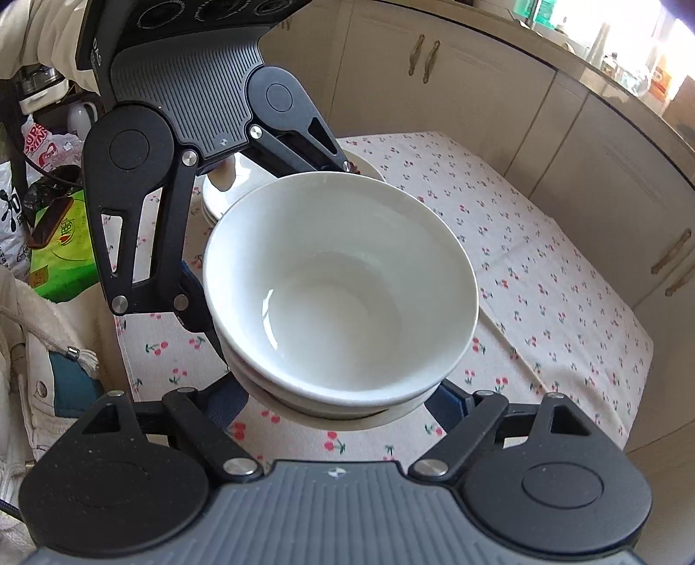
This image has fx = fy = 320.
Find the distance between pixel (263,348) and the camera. Approx. 13 centimeters.
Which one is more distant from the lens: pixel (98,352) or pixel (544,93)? Pixel (544,93).
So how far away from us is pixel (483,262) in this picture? Approx. 34 centimeters.
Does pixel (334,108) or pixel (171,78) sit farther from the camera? Pixel (334,108).
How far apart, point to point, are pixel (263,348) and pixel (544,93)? Approx. 78 centimeters.
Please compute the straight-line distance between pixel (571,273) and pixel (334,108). Approx. 108 centimeters.
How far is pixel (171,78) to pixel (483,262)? Approx. 34 centimeters.
